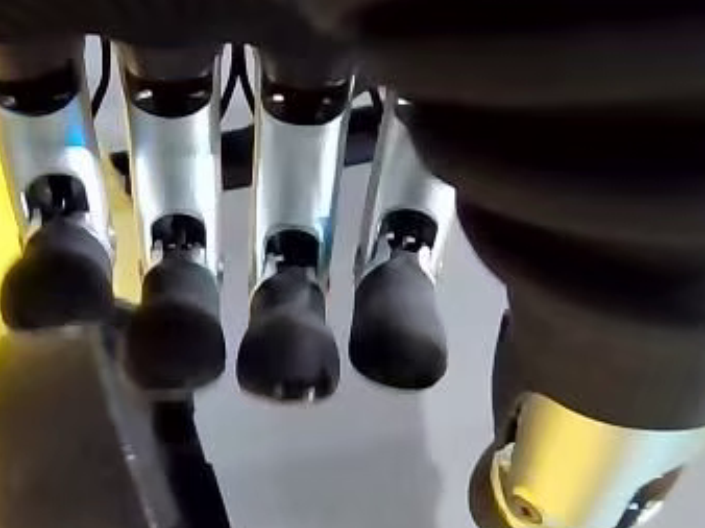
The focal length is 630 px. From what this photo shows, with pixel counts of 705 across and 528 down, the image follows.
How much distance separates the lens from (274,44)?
0.080 m

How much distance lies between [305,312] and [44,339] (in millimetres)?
59

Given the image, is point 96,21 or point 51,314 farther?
point 51,314

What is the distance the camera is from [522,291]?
0.071 m

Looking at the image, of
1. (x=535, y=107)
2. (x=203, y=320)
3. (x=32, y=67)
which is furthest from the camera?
(x=203, y=320)

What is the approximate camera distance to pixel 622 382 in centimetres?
7.7

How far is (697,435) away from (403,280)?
70 millimetres

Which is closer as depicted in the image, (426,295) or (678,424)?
(678,424)

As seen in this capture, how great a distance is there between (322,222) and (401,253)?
0.068ft

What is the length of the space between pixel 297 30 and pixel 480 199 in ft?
0.100

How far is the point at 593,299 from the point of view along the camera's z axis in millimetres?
65

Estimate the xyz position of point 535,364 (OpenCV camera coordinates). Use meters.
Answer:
(0.023, 0.013, 0.082)

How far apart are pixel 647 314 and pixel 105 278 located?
100 mm

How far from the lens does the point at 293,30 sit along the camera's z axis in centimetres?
7.7

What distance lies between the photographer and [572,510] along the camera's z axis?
4.11 inches

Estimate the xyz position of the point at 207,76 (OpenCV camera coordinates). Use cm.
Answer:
(-2.7, -3.4, 11.9)

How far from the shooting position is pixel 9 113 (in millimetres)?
111

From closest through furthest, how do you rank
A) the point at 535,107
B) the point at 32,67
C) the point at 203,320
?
the point at 535,107
the point at 32,67
the point at 203,320

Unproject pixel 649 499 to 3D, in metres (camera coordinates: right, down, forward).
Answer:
(0.048, 0.039, 0.102)

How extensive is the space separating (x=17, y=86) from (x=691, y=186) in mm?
100

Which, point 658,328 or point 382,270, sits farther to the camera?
point 382,270

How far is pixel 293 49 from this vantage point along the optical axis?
3.17 inches

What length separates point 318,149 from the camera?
12.6cm
